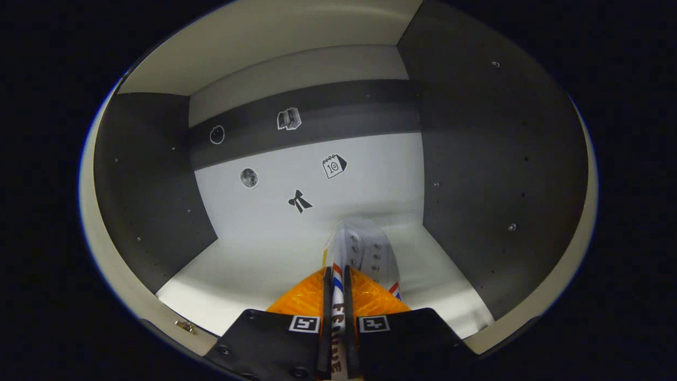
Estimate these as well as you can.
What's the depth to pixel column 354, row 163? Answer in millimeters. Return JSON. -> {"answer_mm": 285}
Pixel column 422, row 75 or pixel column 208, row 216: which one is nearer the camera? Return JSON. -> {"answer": "pixel column 422, row 75"}
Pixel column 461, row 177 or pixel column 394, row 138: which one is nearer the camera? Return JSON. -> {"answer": "pixel column 461, row 177"}
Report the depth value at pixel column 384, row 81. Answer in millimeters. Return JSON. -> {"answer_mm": 236}
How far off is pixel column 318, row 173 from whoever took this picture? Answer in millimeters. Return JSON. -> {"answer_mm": 292}
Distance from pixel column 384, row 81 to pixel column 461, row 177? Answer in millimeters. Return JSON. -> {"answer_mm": 217}
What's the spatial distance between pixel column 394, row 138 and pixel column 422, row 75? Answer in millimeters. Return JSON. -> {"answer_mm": 135}
